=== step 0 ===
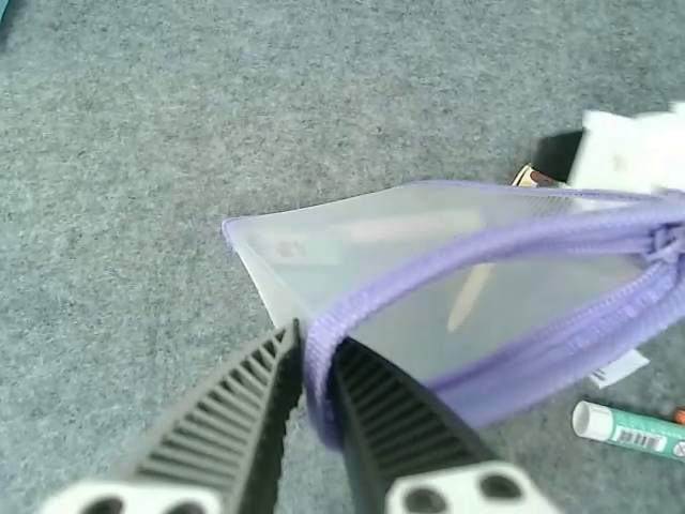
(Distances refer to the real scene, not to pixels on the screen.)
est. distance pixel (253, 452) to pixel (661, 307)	13 cm.
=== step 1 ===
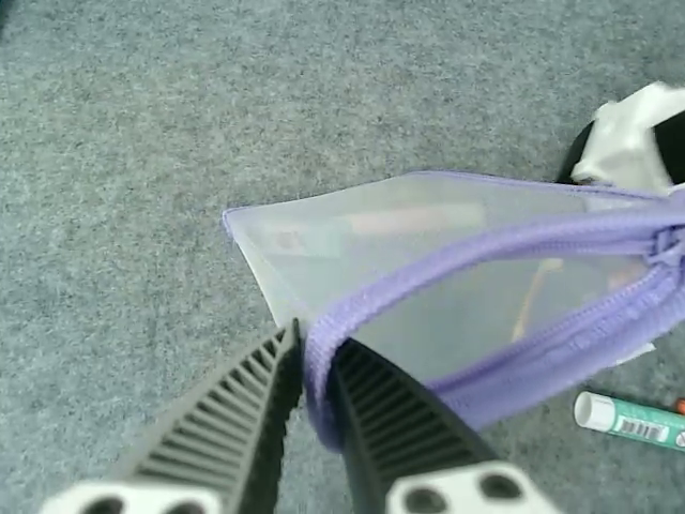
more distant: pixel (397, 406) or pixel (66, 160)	Pixel (66, 160).
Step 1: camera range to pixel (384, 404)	10 cm.
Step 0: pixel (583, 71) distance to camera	36 cm.
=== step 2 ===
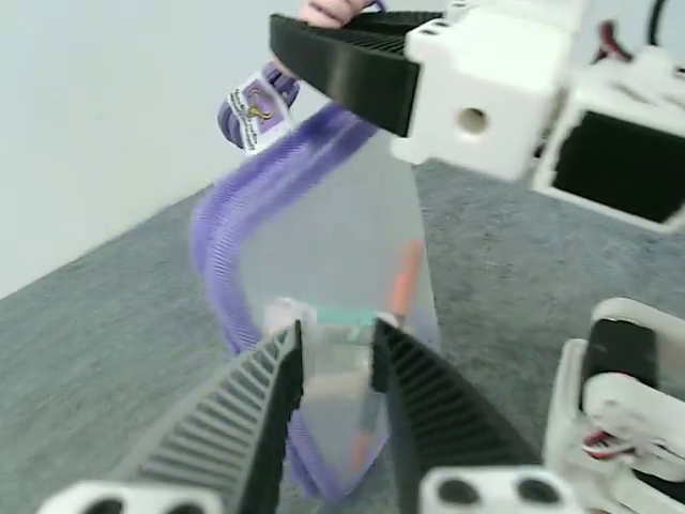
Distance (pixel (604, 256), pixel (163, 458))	47 cm.
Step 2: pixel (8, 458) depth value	33 cm.
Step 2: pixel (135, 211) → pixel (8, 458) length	31 cm.
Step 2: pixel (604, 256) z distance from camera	46 cm.
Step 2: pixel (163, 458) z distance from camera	8 cm.
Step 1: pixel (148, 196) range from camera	31 cm.
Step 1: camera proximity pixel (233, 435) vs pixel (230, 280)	Pixel (233, 435).
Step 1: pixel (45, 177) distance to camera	32 cm.
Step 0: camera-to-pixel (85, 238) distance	31 cm.
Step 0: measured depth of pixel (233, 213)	32 cm.
